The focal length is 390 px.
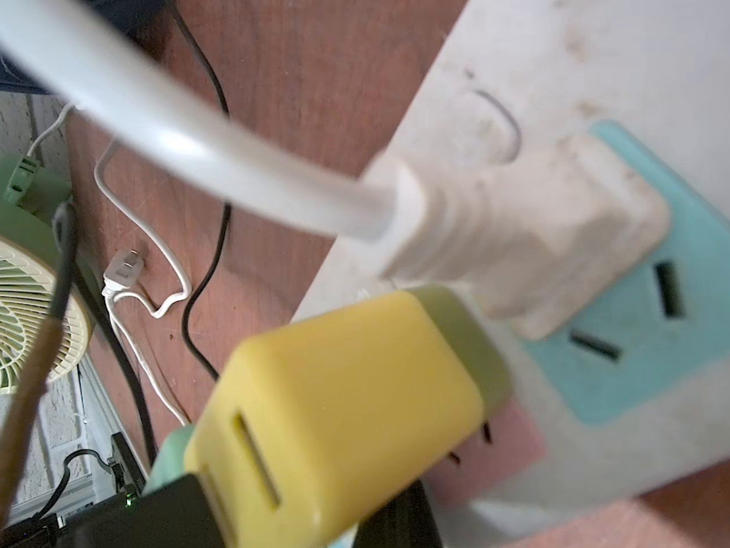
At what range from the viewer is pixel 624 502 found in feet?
0.278

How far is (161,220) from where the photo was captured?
0.279m

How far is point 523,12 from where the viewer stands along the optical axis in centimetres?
7.5

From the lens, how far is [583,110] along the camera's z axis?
0.224 ft

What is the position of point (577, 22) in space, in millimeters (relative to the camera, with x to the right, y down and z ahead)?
(39, -42, 68)

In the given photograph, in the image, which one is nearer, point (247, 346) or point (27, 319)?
point (247, 346)

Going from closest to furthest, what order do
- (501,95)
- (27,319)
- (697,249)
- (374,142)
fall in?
(697,249) → (501,95) → (374,142) → (27,319)

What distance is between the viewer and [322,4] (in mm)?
130

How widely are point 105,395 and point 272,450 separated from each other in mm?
596

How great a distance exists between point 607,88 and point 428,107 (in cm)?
4.4

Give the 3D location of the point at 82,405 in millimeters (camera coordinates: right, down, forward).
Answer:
(-457, 202, 683)

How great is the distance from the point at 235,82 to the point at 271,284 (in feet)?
0.273

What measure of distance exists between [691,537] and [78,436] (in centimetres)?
87.1

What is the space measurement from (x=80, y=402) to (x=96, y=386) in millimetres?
155

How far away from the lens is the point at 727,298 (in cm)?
5.4

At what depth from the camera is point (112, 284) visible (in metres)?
0.344

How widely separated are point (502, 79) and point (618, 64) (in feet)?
0.074

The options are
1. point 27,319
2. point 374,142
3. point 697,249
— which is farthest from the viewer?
point 27,319

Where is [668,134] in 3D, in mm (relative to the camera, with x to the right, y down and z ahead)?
(50, -21, 59)

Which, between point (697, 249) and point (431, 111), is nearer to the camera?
point (697, 249)

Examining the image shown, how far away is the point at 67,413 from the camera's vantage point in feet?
2.270

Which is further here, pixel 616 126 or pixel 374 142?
pixel 374 142

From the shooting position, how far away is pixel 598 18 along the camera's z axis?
65 mm
